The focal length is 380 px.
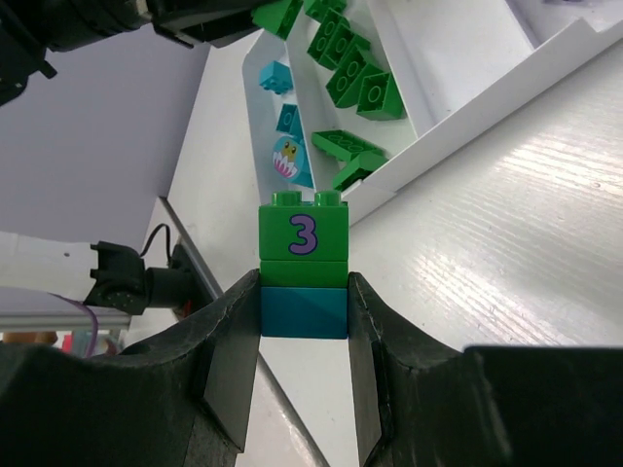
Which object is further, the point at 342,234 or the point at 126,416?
the point at 342,234

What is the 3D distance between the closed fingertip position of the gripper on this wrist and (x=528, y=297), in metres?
0.146

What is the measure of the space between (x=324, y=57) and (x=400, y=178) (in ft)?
0.528

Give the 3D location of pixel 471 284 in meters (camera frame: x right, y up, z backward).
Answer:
(0.099, -0.035, -0.248)

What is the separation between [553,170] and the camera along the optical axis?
0.218 metres

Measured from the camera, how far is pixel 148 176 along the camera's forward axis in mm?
798

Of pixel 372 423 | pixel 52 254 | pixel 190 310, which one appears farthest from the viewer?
pixel 190 310

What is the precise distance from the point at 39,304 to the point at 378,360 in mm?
913

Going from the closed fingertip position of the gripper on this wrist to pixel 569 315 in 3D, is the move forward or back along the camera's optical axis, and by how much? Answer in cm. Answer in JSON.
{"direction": "forward", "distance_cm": 5.3}

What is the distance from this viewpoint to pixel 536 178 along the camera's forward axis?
0.224 m

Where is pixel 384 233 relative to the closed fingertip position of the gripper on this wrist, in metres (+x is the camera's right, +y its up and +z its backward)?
(0.058, 0.017, -0.164)

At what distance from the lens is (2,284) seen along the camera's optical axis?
438mm

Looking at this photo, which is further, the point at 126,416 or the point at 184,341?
the point at 184,341

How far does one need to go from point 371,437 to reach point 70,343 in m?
1.505

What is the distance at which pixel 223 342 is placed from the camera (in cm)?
8.6

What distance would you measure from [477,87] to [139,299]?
0.491 m

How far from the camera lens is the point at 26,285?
1.477 feet

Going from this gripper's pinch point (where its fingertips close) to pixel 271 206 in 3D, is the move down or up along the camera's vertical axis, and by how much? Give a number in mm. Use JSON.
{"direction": "up", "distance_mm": 27}

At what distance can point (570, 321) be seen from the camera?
7.93 inches

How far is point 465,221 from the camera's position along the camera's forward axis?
257mm

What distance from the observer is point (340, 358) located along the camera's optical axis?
1.095ft

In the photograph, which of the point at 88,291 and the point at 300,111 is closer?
the point at 300,111

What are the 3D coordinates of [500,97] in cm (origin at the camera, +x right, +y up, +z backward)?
(10.6, 7.8, -22.2)

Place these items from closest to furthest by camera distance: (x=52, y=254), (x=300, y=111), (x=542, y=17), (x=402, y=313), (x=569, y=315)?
(x=569, y=315) → (x=542, y=17) → (x=402, y=313) → (x=300, y=111) → (x=52, y=254)

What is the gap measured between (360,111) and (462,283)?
0.158m

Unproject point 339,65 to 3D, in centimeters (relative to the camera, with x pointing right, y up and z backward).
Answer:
(1.8, 14.9, -34.3)

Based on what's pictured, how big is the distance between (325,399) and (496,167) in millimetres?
240
